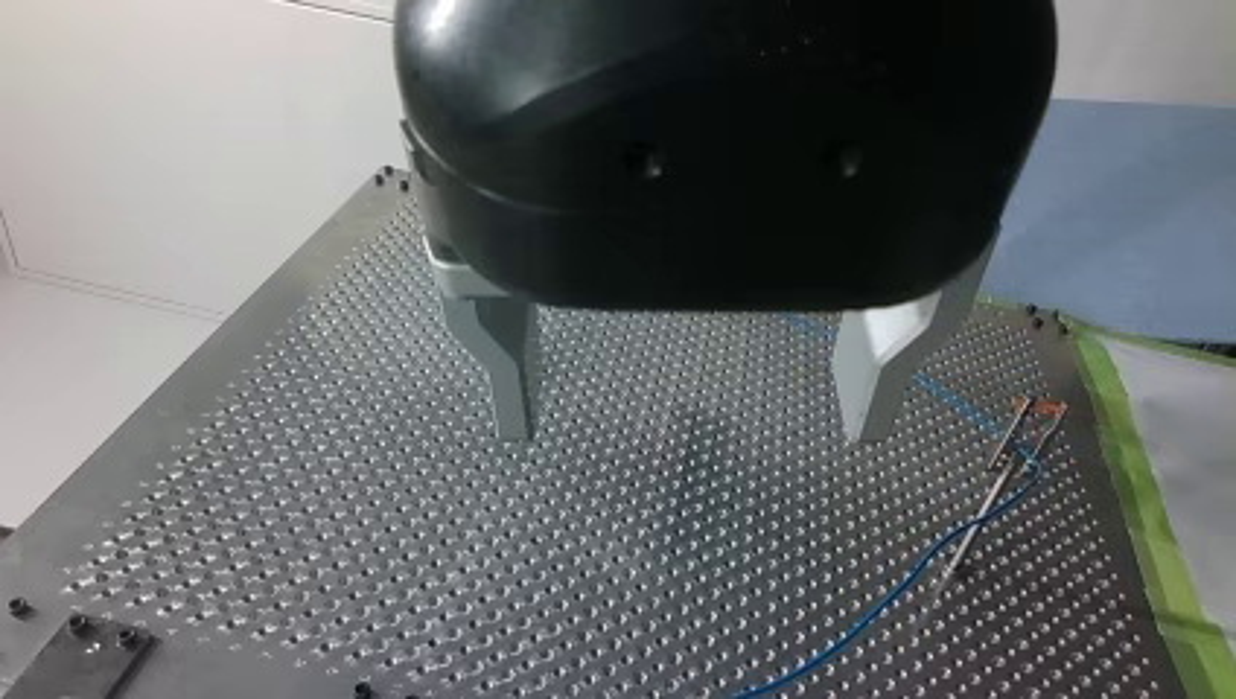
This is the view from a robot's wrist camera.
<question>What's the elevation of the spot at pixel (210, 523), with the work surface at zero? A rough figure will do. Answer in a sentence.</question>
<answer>The spot at pixel (210, 523) is 0 cm above the work surface.</answer>
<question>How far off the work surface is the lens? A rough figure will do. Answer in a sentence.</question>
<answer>The camera is 48 cm above the work surface.</answer>
